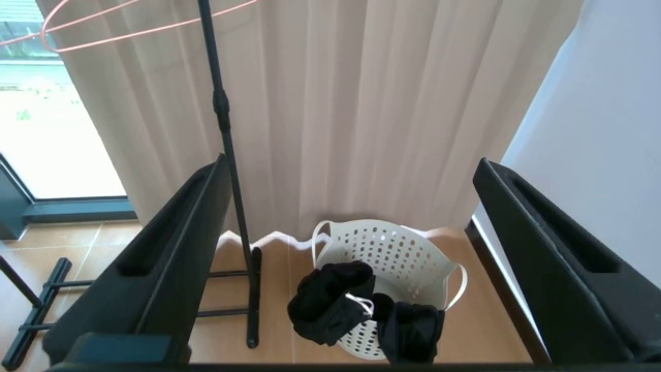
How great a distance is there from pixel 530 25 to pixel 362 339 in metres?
1.030

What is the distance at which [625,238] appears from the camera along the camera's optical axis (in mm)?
863

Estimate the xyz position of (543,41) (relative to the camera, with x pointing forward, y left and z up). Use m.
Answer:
(0.971, -0.622, 0.415)

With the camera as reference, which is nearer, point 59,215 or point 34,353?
point 34,353

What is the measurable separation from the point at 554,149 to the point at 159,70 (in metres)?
1.214

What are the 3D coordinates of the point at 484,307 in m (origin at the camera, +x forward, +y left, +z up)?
(1.342, -0.623, -0.490)

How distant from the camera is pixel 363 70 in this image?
0.965 m

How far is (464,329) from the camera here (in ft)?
4.152

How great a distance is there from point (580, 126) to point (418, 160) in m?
0.493

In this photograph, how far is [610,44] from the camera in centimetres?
87.6

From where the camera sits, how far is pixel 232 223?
1419mm

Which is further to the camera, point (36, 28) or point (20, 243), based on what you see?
point (20, 243)

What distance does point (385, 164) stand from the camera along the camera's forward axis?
1.246 metres

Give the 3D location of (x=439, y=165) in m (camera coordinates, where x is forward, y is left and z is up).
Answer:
(1.286, -0.421, 0.073)

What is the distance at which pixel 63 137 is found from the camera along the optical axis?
130.3 cm

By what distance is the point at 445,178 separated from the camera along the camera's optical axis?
1.337 meters

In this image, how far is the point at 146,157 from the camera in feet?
3.670

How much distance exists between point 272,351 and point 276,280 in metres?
0.278

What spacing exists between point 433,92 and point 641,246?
26.21 inches

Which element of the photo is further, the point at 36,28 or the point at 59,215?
the point at 59,215

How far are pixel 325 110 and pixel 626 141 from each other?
80.5cm
